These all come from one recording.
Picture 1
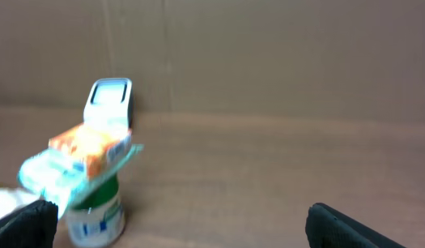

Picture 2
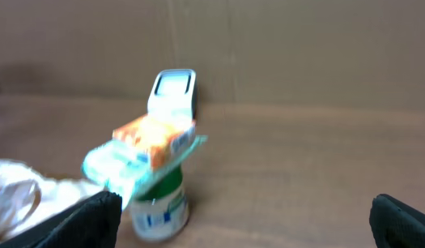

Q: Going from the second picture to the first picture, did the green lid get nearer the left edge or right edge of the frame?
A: left edge
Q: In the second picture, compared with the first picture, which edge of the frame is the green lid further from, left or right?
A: left
